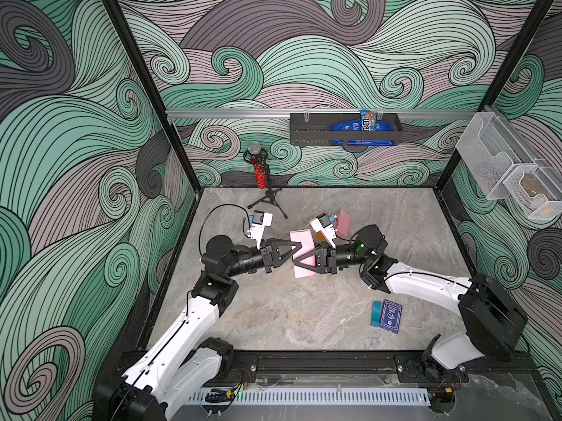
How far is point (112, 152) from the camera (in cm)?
74.1
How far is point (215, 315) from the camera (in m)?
0.54
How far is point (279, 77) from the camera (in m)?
0.89
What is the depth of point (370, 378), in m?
0.73
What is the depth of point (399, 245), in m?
1.03
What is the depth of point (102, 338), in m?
0.70
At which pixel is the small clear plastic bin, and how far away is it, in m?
(534, 192), 0.671 m
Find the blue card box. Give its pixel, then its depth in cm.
(392, 312), 83.9 cm
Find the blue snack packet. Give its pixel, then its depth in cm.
(368, 122), 91.7 cm
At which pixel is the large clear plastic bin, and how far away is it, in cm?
(488, 152), 80.1 cm
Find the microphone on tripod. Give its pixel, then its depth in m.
(254, 154), 1.016 m
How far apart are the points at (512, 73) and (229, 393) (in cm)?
131.6
